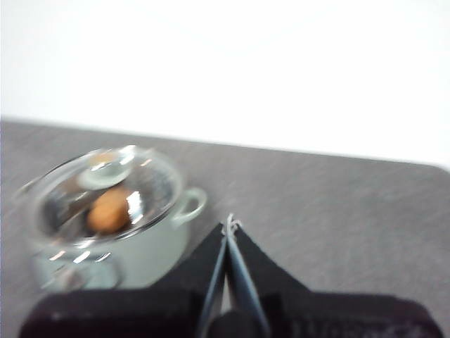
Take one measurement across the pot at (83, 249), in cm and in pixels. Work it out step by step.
Actual size ≈ 25.6 cm
Edges: (26, 229), (203, 208)
Size in pixels = √((203 − 26)² + (229 − 208)²) = 178 px
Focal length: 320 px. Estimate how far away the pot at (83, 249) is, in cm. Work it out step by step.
Distance from the camera = focal length × actual size ÷ size in pixels = 320 × 25.6 ÷ 178 = 46.0 cm
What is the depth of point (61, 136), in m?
0.916
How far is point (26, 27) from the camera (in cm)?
83.0
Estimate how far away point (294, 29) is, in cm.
71.8
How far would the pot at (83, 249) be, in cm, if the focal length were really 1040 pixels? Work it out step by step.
Distance from the camera = focal length × actual size ÷ size in pixels = 1040 × 25.6 ÷ 178 = 149.6 cm
